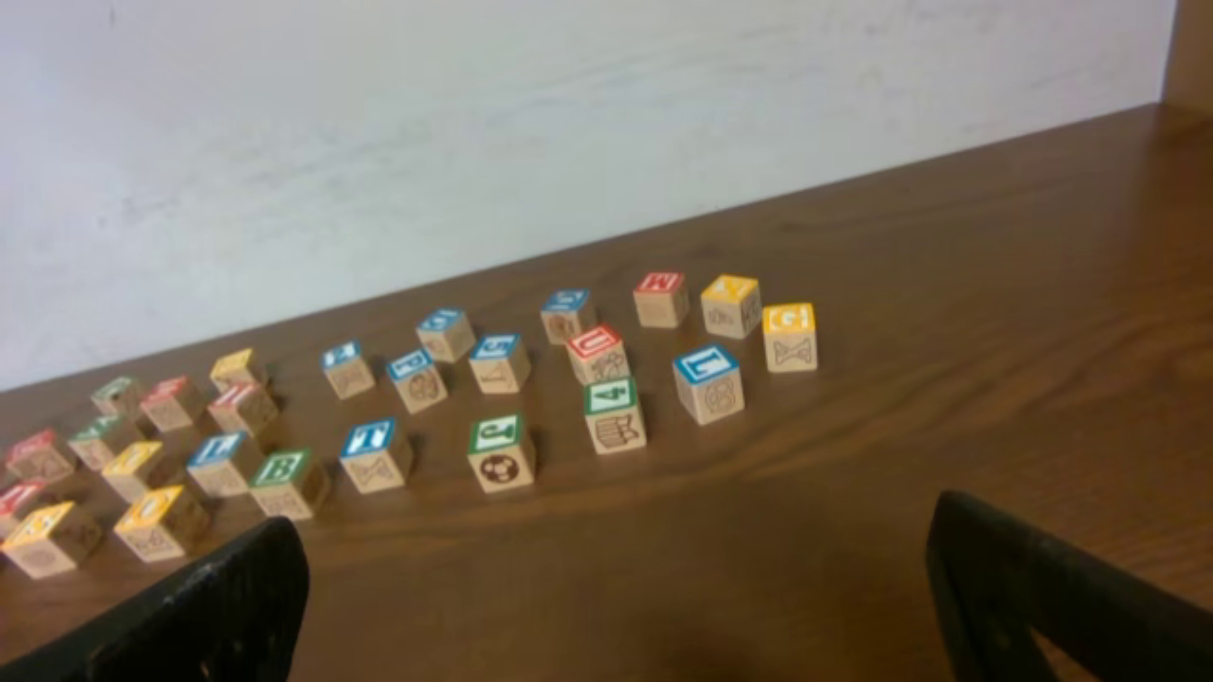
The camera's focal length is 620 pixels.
Prompt: How wide do my fingers need to spread to hold the block @ (706, 368)?
Response: About 1.4 in.

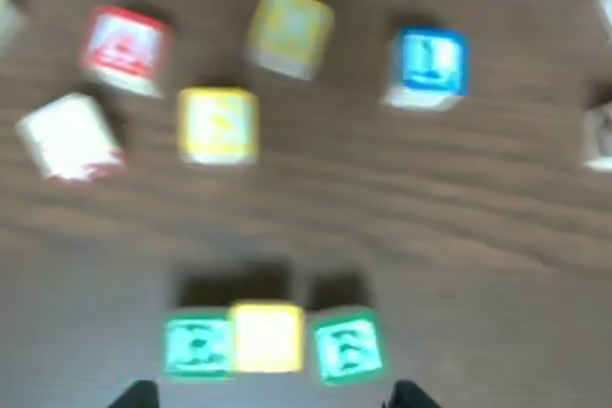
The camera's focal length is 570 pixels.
Prompt: How wide do my fingers need to spread to hold the yellow cube @ (266, 320)?
Response: About 1.2 in.

